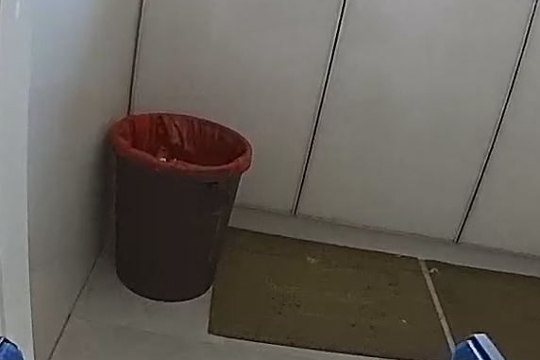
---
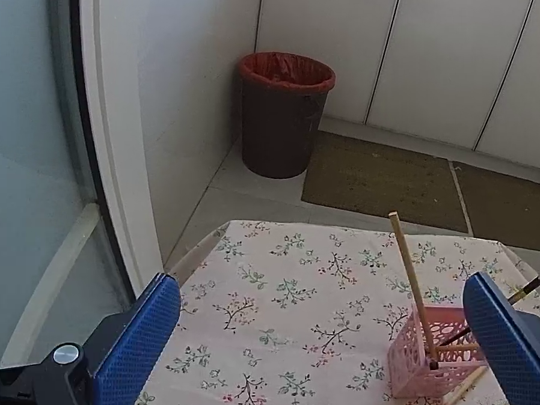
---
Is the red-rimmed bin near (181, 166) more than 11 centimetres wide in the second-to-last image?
yes

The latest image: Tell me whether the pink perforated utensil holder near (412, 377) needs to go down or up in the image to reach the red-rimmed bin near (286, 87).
up

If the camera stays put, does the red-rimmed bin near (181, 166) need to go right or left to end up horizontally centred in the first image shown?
right

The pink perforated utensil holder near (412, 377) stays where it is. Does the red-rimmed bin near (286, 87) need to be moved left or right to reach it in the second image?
right

